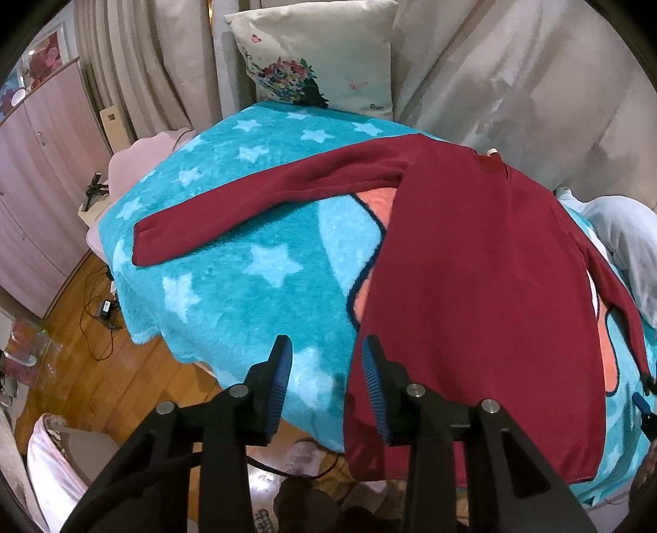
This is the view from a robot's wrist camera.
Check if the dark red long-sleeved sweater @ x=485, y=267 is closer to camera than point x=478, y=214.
Yes
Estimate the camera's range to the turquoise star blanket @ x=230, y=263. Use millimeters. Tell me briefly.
From the viewpoint of this photo, the turquoise star blanket @ x=230, y=263 is 251 mm away.
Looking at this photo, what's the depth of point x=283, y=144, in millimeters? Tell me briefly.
Point x=283, y=144 sits 378 mm from the camera.
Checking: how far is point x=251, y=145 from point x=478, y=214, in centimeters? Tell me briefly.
The distance from point x=251, y=145 to point x=478, y=214 is 37 cm.
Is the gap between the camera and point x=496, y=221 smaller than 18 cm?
No
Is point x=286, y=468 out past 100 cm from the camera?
No
